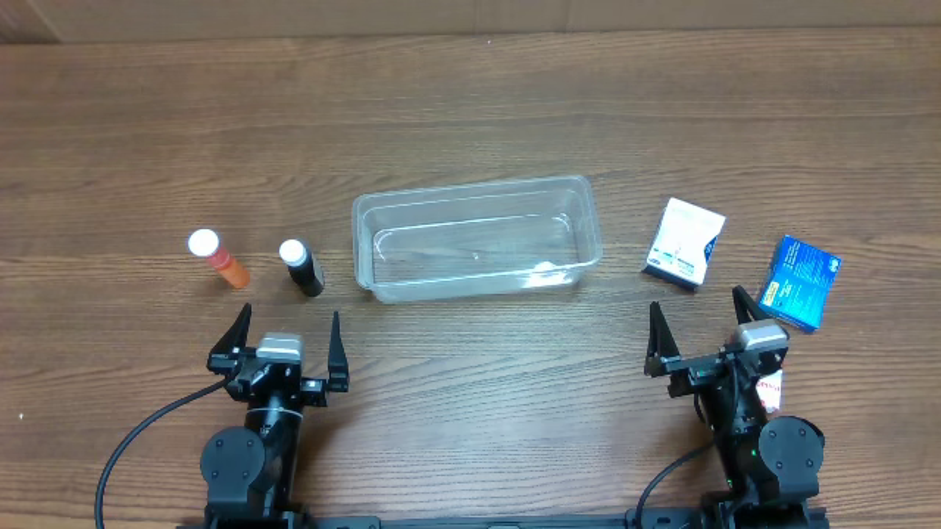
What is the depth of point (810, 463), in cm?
58.2
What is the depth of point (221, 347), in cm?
69.8
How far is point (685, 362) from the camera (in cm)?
68.4
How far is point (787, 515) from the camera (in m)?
0.642
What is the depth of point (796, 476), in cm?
57.8
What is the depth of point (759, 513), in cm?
64.7
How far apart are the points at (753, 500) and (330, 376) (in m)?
0.434
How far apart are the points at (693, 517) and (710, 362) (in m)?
0.178
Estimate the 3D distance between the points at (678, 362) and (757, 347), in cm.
10.9
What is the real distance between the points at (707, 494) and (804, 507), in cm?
9.8
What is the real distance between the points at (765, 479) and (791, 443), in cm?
4.4
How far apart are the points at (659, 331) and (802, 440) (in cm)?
17.3
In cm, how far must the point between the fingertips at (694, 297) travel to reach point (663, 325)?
6.1
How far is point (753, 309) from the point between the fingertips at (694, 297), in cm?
6.2
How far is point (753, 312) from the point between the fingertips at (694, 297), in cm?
6.2
